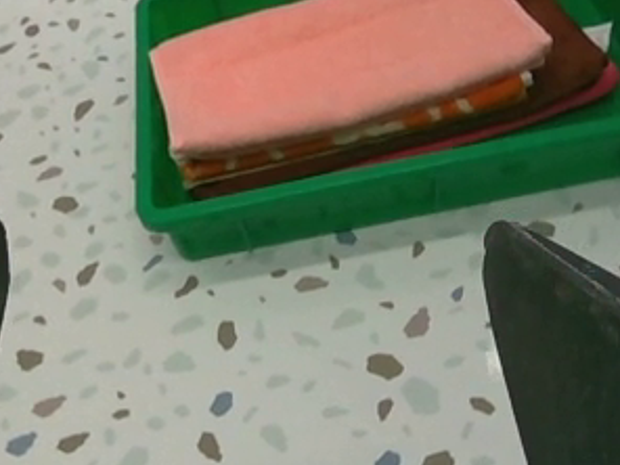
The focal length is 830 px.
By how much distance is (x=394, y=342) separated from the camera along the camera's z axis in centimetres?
50.0

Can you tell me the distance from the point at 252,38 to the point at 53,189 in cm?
19.0

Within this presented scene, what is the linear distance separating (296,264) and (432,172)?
0.354 feet

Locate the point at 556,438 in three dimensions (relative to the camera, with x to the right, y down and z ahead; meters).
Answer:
(0.034, 0.029, 0.121)

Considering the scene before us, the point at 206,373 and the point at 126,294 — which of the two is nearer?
the point at 206,373

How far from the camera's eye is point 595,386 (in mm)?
107

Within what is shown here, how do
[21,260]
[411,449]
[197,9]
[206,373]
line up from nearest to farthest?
[411,449], [206,373], [21,260], [197,9]

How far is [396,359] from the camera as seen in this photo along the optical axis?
49.3 cm

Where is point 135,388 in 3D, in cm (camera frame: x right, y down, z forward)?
(-10.5, 9.3, 50.1)

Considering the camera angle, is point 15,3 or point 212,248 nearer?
point 212,248

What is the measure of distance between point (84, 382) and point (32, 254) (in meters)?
0.116

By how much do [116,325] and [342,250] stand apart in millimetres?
154

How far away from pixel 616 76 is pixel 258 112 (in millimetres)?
248

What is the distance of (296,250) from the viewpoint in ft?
1.801

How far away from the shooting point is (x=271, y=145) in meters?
0.526

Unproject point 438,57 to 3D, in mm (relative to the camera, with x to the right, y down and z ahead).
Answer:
(85, -116, 542)

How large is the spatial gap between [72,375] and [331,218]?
0.623ft

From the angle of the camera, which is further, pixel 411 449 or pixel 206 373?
pixel 206 373

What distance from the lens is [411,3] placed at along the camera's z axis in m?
0.579

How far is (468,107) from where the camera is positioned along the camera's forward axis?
0.540 m

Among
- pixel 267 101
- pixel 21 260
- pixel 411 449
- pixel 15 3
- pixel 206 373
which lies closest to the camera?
pixel 411 449

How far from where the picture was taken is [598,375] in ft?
0.349

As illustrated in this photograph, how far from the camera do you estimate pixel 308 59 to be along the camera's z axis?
1.831 feet
